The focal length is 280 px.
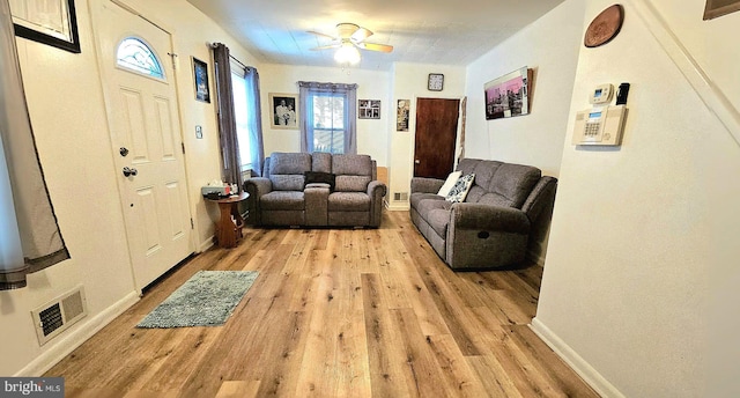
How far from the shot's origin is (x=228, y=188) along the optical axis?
304 cm

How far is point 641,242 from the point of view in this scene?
121 centimetres

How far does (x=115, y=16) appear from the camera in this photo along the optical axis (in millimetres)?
1870

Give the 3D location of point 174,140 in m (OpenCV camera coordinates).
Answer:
(-1.74, -0.52, 2.49)

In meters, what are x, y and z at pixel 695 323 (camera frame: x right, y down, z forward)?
(1.19, 0.45, 1.02)

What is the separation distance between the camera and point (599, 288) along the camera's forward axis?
140 cm

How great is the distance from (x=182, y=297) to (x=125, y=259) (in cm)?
46

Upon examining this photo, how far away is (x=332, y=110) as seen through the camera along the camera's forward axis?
16.8ft

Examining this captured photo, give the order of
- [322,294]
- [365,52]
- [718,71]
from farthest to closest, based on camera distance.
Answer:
[365,52], [322,294], [718,71]

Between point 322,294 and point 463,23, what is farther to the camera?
point 463,23

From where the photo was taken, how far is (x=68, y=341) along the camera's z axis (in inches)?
60.5

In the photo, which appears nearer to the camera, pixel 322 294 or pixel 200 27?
pixel 322 294

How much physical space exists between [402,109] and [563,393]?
4117 mm

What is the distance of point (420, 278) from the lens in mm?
2484

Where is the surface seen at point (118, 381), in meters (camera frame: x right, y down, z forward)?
(-1.22, 0.88, 1.36)

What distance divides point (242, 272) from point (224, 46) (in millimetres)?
2503

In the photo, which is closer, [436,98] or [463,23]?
[463,23]

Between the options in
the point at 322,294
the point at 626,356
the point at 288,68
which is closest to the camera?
the point at 626,356

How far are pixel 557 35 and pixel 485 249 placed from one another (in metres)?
2.10

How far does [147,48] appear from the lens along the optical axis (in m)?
2.19

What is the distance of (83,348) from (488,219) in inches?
114

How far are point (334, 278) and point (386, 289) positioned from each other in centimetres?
48

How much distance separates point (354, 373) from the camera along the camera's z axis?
1.44 meters
